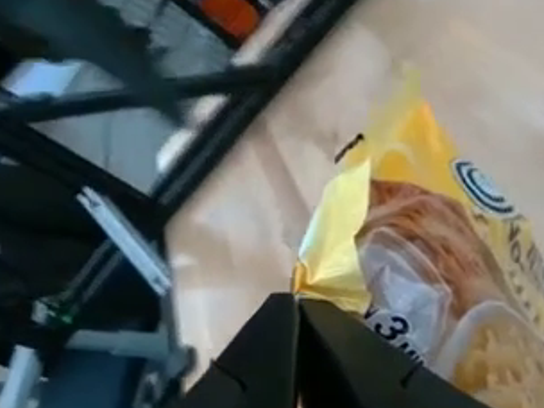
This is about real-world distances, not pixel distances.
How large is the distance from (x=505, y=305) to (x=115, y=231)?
22.57 inches

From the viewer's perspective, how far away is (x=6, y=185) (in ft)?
3.844

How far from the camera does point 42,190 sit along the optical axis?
1.189 m

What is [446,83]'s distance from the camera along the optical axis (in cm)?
44.2

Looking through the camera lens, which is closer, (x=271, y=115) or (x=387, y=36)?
(x=387, y=36)

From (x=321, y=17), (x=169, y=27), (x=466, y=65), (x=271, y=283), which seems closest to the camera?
(x=466, y=65)

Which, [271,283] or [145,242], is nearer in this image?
[271,283]

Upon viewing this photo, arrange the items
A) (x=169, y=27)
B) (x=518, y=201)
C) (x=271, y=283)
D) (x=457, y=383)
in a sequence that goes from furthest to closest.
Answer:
1. (x=169, y=27)
2. (x=271, y=283)
3. (x=518, y=201)
4. (x=457, y=383)

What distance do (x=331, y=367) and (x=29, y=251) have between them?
3.907 ft

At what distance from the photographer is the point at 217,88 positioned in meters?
0.632

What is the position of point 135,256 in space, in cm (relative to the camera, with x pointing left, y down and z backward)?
(15.5, 6.0, -64.6)

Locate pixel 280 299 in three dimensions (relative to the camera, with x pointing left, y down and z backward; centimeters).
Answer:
(-0.1, 1.7, -10.1)

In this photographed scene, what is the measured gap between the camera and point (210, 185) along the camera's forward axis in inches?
26.70

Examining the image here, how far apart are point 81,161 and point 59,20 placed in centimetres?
50.8

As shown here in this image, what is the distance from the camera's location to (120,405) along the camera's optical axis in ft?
3.953

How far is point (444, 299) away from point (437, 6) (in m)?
0.438

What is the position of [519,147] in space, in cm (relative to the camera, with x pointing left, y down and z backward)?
(-14.9, -3.4, -35.9)

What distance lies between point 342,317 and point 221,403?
0.110 feet

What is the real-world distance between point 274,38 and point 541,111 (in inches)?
15.28

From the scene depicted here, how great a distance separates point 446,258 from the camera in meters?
0.125

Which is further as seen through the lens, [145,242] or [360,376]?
[145,242]

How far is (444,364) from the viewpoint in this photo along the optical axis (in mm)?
110

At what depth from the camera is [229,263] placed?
553 mm
